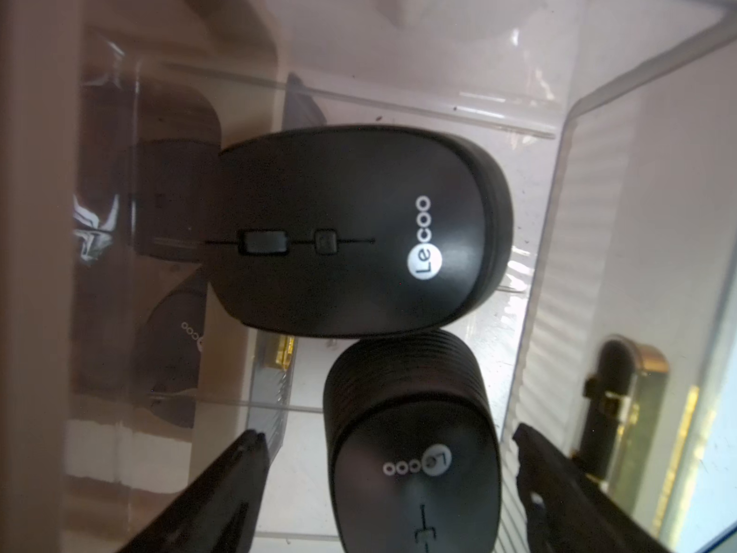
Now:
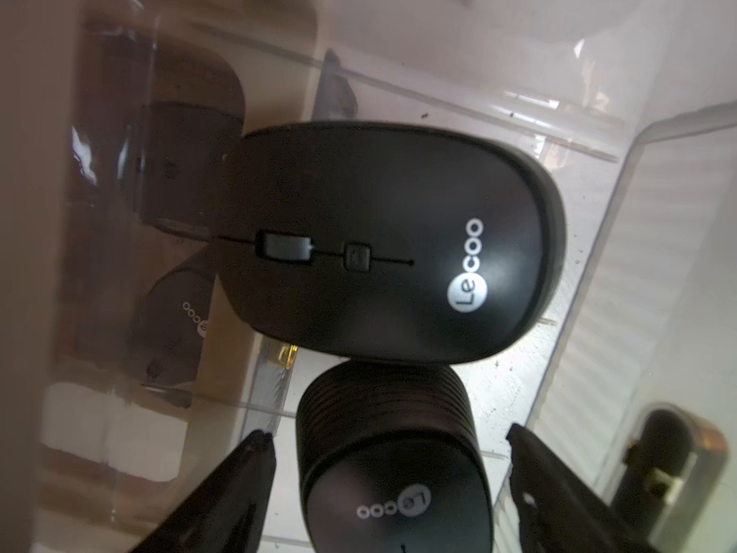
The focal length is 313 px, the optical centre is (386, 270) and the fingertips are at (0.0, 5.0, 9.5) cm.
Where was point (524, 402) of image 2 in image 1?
[507, 369]
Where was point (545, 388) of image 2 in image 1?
[524, 354]
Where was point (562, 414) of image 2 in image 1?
[538, 373]
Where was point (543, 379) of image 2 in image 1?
[520, 345]
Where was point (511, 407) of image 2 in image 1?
[496, 376]
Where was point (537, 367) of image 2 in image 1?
[514, 336]
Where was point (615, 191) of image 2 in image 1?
[557, 164]
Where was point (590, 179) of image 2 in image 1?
[533, 156]
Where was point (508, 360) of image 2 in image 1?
[492, 334]
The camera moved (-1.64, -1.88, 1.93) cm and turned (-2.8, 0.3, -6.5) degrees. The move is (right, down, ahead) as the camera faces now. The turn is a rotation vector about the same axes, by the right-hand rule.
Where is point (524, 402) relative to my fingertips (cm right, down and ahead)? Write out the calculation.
Same point in image 1: (507, 369)
Lens distortion: small
Without the rotation = (507, 369) rotated by (2.8, -0.3, 6.5) degrees = (492, 365)
Shift in y = 365 - 402 = -37 px
Pixels from centre = 365 - 270 = 95 px
Depth = (focal length * move down - pixels from centre * move ahead) / shift = (313 * (-1.88) - 95 * 1.93) / (-37) = (-588.44 - 183.35) / (-37) = -771.79 / (-37) = 20.9 cm
Right of the camera ≈ 9.2 cm
Down from the camera ≈ 8.2 cm
From the fingertips = (right, down, depth) - fingertips = (9.2, 8.2, 20.9) - (0.0, 5.0, 9.5) = (9.2, 3.2, 11.4) cm
Between the fingers? no
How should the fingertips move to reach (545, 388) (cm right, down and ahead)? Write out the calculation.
Same point in image 1: (524, 354)
Lens distortion: small
Without the rotation = (524, 354) rotated by (2.8, -0.3, 6.5) degrees = (511, 352)
Shift in y = 352 - 388 = -36 px
Pixels from centre = 352 - 270 = 82 px
Depth = (focal length * move down - pixels from centre * move ahead) / shift = (313 * (-1.88) - 82 * 1.93) / (-36) = (-588.44 - 158.26) / (-36) = -746.7 / (-36) = 20.7 cm
Right of the camera ≈ 10.5 cm
Down from the camera ≈ 7.3 cm
From the fingertips = (right, down, depth) - fingertips = (10.5, 7.3, 20.7) - (0.0, 5.0, 9.5) = (10.5, 2.3, 11.2) cm
Between the fingers? no
